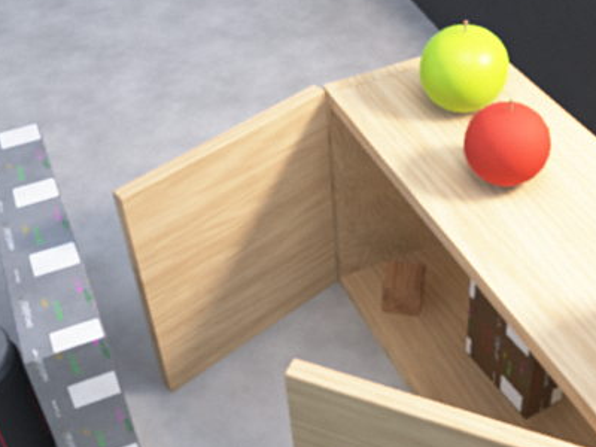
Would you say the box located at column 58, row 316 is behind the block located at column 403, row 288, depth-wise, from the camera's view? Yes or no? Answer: no
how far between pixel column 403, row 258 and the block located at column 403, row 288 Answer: about 8.7 centimetres
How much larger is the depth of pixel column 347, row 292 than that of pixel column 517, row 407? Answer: about 13.6 centimetres
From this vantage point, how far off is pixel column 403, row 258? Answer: about 96.2 centimetres
